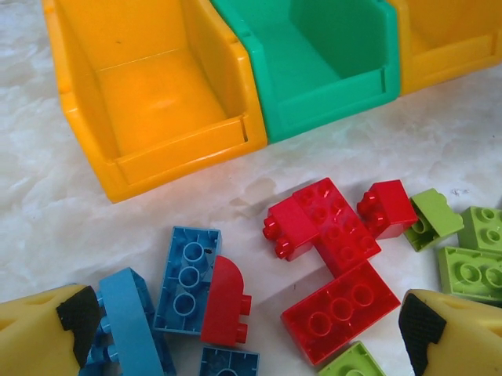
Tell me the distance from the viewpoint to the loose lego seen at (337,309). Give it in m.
0.183
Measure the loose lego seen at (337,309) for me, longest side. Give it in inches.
2.6
